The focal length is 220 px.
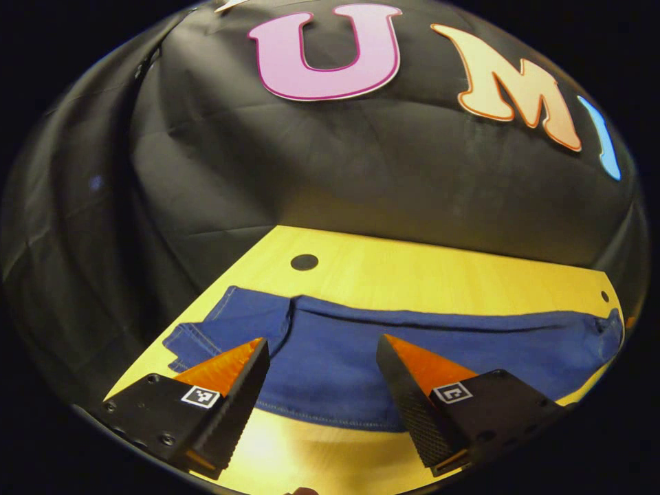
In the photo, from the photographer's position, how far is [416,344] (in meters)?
0.246

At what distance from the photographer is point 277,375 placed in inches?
8.48

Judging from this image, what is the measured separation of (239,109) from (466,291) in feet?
2.033

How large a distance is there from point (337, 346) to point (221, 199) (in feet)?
1.609

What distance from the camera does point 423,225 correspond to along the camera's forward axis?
0.432 metres

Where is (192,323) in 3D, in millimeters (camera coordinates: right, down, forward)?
(-203, 128, 263)

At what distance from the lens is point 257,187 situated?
49.1 centimetres

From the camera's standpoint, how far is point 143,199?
48.3 cm

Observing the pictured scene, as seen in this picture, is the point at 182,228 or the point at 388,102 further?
the point at 182,228

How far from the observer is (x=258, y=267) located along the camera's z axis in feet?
1.386

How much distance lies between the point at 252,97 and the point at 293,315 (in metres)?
0.487

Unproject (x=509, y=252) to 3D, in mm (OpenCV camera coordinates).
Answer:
(423, 11, 389)

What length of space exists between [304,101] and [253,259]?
0.381 meters

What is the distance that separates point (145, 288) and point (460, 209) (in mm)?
885

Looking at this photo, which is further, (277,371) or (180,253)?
(180,253)

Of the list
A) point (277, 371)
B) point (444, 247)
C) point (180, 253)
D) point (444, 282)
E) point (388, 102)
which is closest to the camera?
point (277, 371)

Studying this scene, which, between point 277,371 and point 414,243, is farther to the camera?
point 414,243

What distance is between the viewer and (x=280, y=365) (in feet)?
0.751

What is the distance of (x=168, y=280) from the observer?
0.593m

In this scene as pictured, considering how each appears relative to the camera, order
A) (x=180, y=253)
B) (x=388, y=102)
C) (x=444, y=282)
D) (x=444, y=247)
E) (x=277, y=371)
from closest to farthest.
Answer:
(x=277, y=371), (x=388, y=102), (x=444, y=282), (x=444, y=247), (x=180, y=253)

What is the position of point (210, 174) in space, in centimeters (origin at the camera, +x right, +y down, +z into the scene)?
(-30.7, -21.5, 47.9)

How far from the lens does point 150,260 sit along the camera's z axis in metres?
0.531

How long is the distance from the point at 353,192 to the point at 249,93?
344 mm
